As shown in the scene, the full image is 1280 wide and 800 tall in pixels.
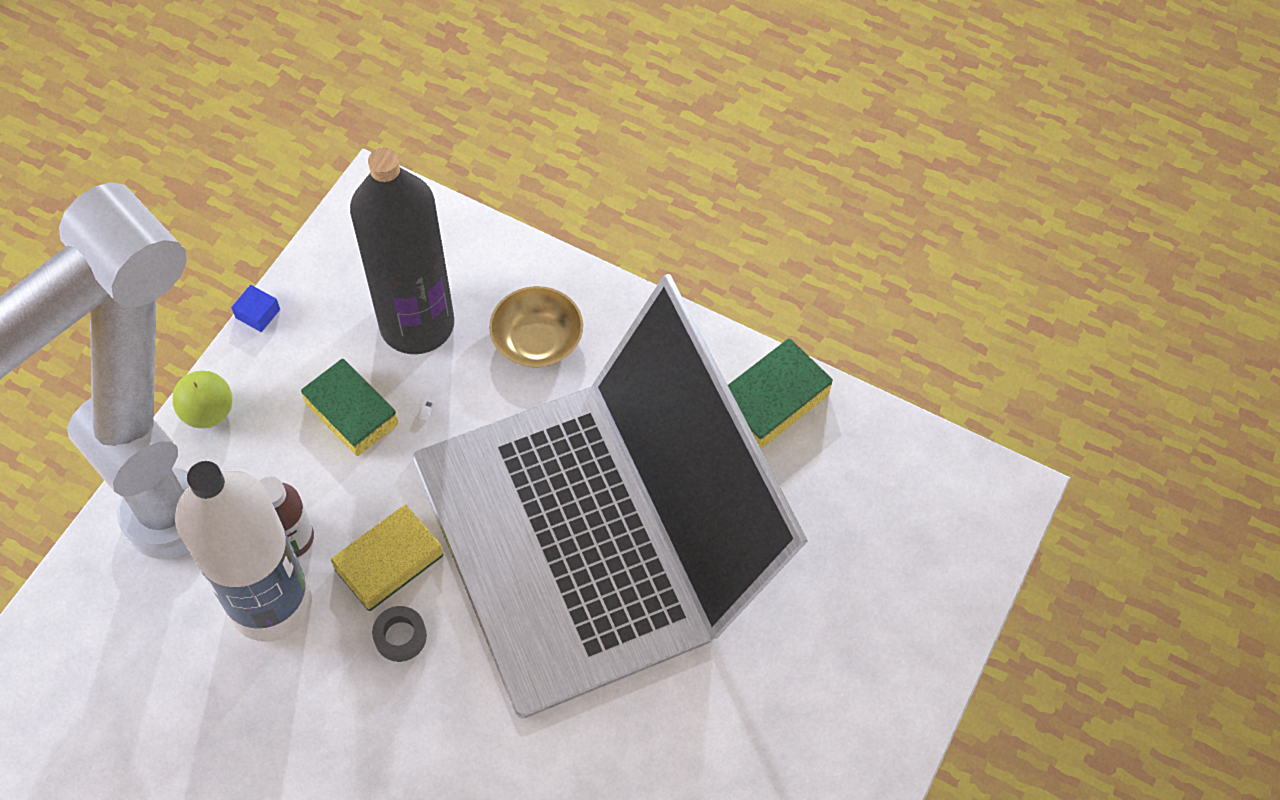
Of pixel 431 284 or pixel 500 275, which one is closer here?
pixel 431 284

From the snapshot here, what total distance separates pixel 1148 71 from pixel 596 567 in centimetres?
182.7

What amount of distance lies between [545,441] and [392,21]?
1.517 metres

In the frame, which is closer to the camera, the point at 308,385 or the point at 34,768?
the point at 34,768

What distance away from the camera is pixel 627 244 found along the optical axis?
278.7 cm

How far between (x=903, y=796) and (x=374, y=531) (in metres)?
0.612

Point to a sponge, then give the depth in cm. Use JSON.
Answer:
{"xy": [350, 407], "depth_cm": 175.4}

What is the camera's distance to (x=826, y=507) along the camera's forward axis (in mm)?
1742

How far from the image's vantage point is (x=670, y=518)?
1693 mm

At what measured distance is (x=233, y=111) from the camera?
2910 millimetres

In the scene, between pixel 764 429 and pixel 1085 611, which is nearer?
pixel 764 429

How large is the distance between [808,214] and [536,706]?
1.425 metres

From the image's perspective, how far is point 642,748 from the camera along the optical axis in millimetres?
1612

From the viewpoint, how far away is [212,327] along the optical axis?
269.4 cm

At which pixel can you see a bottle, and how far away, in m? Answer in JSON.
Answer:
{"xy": [243, 551], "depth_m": 1.460}

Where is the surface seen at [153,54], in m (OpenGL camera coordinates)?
(-0.910, 0.647, -2.970)

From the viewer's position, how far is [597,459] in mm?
1751

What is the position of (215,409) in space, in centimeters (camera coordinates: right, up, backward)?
(-46.4, -1.0, -173.6)

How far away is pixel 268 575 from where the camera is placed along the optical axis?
152.9 cm
